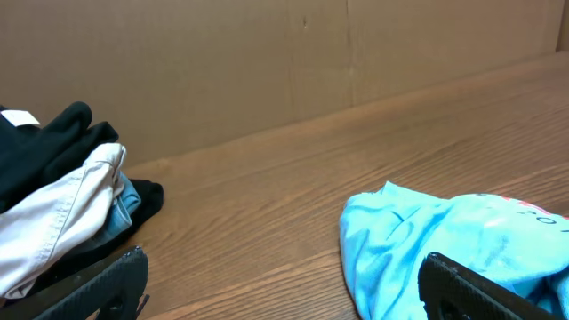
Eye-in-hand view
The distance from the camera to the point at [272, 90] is 611 mm.
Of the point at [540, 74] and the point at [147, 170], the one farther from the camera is the point at [540, 74].
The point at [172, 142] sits 589 mm from the camera.
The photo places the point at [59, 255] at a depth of 280 mm.
